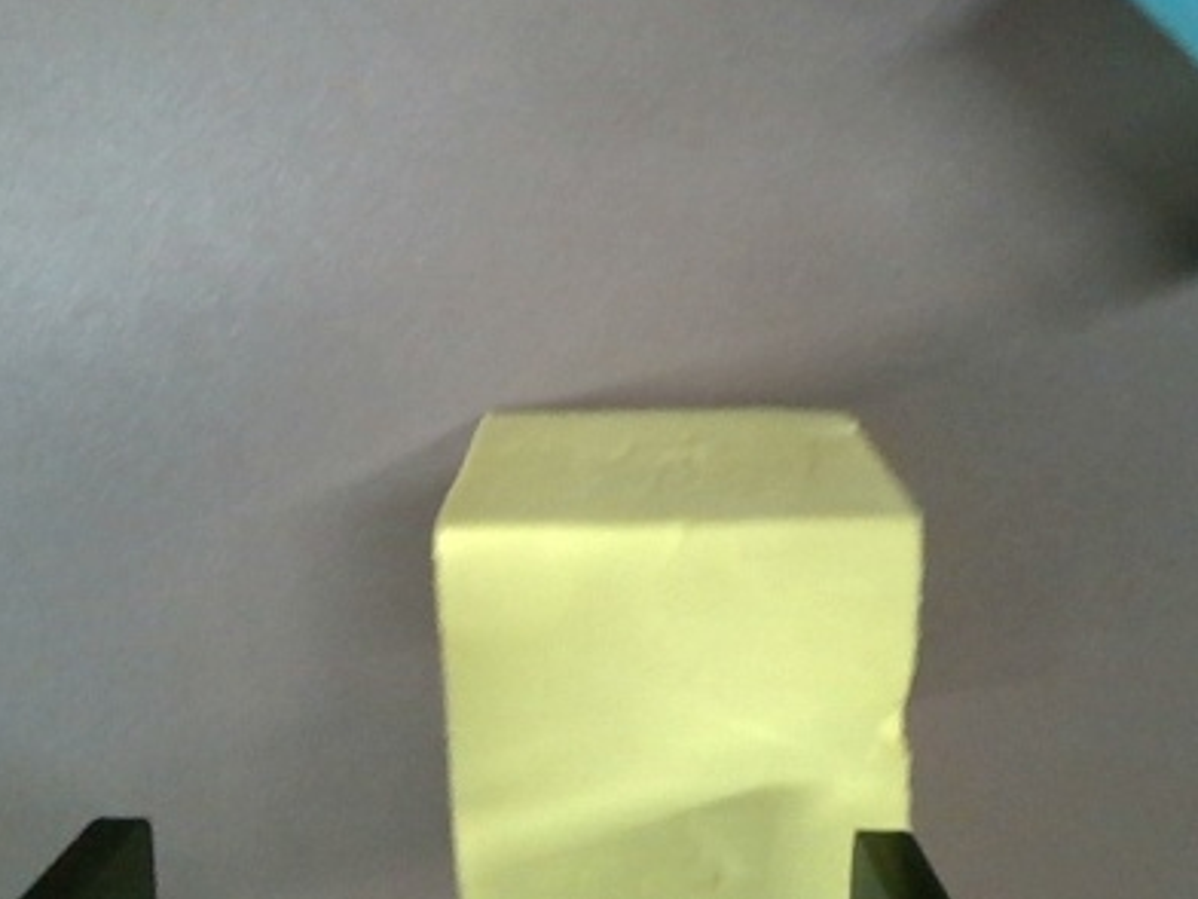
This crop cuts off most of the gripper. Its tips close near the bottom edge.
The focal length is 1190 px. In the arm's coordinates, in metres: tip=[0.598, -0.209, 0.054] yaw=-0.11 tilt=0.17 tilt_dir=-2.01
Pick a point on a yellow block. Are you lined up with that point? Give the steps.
Yellow block: at (679, 665)
Where the gripper would land: (505, 883)
Gap right in the image ≈ 0.024 m
Gap up in the image ≈ 0.035 m
Image right, in the arm's axes = (cos(yaw), sin(yaw)) = (cos(-0.11), sin(-0.11)) = (0.994, -0.110)
Image up, in the arm's axes = (-sin(yaw), cos(yaw)) = (0.110, 0.994)
Move = gap right × image right + gap up × image up = 0.024 × (0.994, -0.110) + 0.035 × (0.110, 0.994) = (0.028, 0.032) m
Target = tip + move = (0.598, -0.209) + (0.028, 0.032) = (0.626, -0.177) m
Distance to move = √(0.028² + 0.032²) = 0.043 m
Lined up (within 0.02 m)? 0.043 ≥ 0.02, so no
